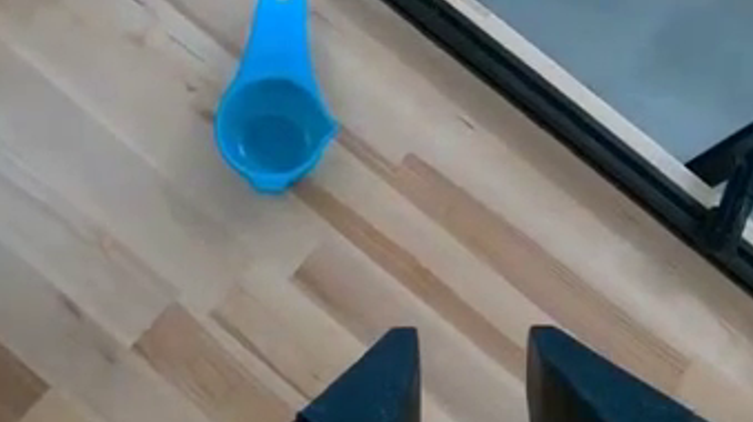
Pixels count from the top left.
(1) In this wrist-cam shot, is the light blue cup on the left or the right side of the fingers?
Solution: Left.
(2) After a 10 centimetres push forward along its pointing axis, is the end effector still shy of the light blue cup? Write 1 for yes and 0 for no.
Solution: 1
